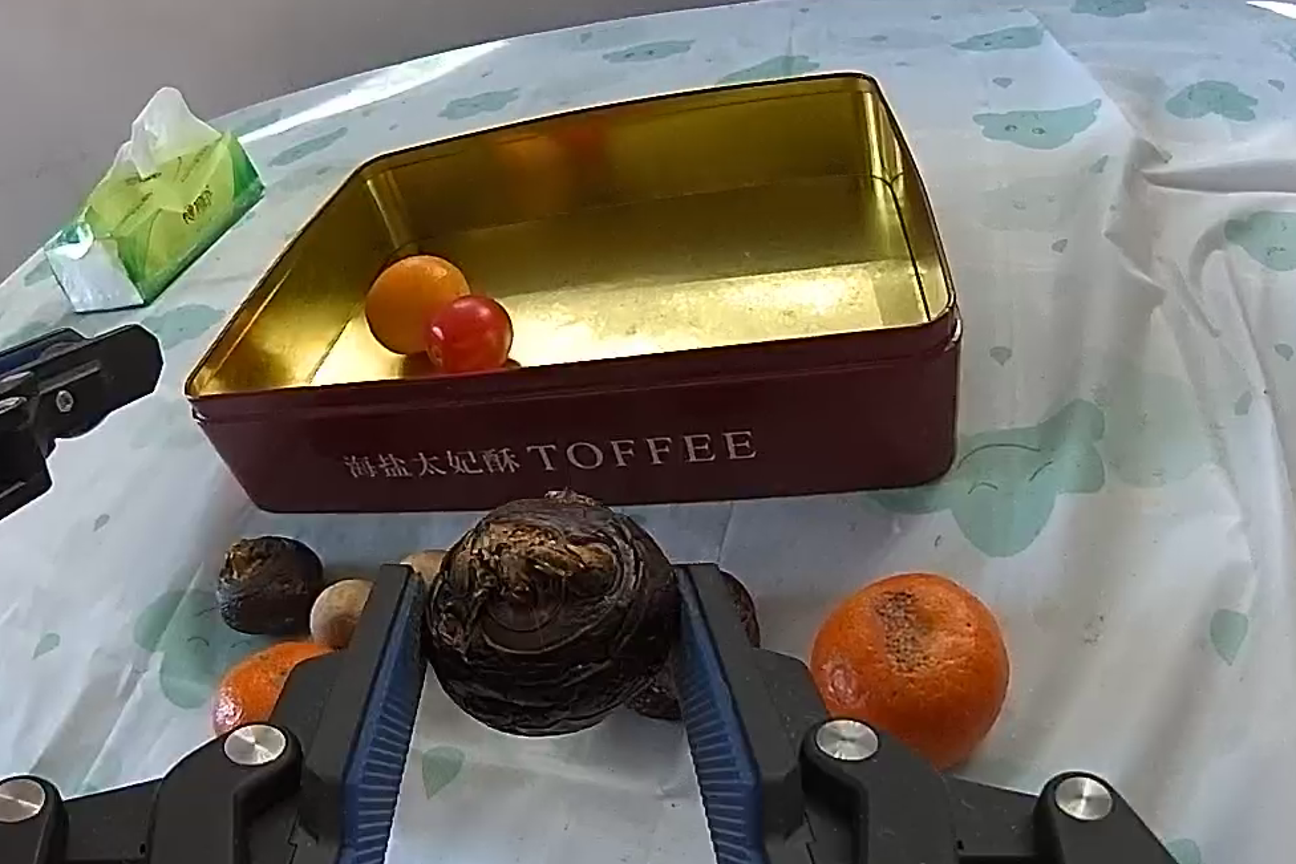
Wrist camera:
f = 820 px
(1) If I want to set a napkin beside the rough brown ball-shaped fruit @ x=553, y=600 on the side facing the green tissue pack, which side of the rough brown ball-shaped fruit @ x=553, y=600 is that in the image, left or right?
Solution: Left.
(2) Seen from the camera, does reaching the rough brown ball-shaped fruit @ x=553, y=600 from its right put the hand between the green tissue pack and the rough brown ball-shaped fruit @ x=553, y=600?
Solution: No.
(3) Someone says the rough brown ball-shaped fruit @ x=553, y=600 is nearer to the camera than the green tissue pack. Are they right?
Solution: Yes.
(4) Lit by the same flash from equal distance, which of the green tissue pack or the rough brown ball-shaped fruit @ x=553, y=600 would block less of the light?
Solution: The rough brown ball-shaped fruit.
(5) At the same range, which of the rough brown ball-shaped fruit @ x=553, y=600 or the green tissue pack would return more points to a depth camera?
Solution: The green tissue pack.
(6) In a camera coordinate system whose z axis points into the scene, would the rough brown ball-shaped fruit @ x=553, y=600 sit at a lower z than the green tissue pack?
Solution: Yes.
